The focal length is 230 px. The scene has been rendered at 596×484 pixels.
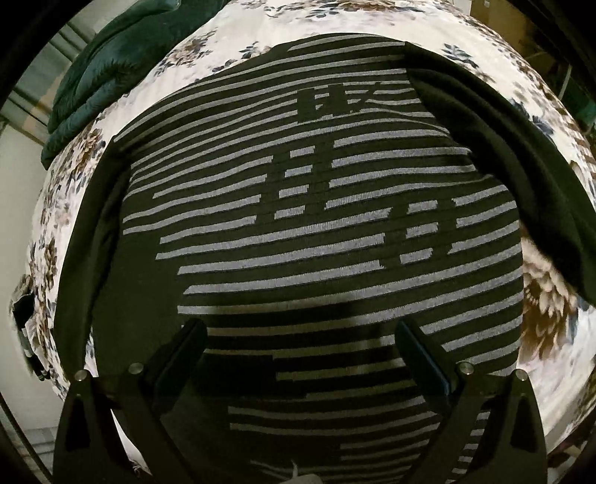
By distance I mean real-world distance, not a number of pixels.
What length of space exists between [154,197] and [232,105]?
13.5 cm

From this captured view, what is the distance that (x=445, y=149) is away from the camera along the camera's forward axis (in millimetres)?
144

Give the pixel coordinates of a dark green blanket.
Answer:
(104, 63)

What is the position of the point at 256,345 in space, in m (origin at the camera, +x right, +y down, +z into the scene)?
(-0.031, 0.067, 0.151)

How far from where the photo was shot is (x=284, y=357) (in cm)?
14.5

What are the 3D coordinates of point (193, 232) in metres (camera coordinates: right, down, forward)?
(-0.094, -0.017, 0.186)

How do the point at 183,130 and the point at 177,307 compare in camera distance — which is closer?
the point at 177,307

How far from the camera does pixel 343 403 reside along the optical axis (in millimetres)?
128

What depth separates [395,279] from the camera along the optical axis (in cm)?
13.9

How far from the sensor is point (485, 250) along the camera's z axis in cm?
12.3

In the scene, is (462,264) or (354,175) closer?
(462,264)

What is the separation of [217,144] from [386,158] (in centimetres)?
16.2

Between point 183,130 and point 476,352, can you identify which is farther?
point 183,130

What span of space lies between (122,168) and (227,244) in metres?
0.226

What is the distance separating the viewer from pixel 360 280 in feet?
0.474

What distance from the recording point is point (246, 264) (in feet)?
0.549

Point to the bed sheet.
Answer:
[354,18]

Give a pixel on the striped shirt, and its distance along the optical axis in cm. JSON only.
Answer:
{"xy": [320, 231], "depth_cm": 15.8}

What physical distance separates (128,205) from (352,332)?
289 mm

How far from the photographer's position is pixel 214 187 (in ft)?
0.631
